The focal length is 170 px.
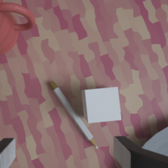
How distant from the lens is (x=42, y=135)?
0.875 feet

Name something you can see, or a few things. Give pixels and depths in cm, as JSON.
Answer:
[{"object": "pencil", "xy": [72, 113], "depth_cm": 26.5}, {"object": "block", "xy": [101, 104], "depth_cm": 23.5}]

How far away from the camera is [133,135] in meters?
0.286

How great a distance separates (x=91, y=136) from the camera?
27.0cm

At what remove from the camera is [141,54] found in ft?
0.962

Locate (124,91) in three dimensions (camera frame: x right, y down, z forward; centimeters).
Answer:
(6.5, 1.2, 28.7)

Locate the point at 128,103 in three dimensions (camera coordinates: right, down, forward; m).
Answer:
(0.071, 0.032, 0.287)

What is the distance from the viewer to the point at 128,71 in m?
0.289

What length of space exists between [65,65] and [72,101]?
6.0 cm

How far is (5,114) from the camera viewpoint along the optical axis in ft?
0.854

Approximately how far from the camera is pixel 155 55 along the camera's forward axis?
11.65 inches

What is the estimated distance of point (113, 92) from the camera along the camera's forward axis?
23.8 cm
